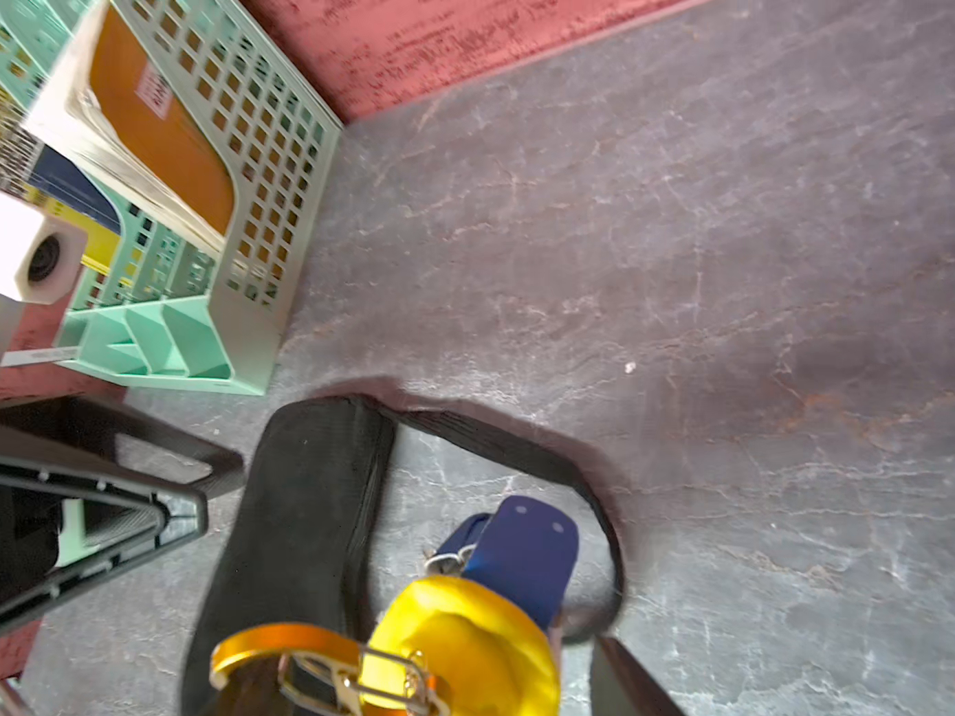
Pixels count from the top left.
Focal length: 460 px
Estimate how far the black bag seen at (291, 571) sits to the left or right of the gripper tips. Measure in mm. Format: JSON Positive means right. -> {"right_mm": -111}
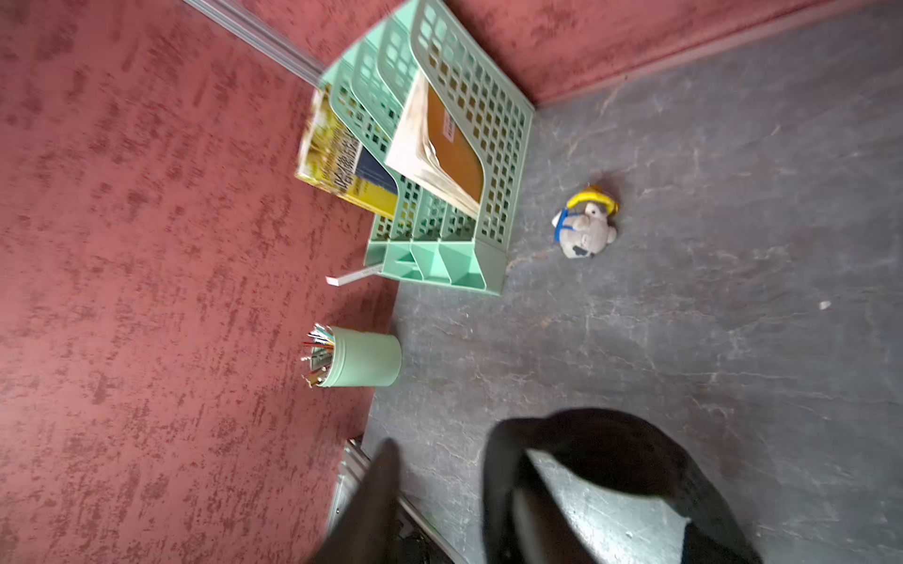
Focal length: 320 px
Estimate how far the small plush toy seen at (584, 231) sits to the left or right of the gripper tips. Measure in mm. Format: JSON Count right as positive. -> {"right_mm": 173}
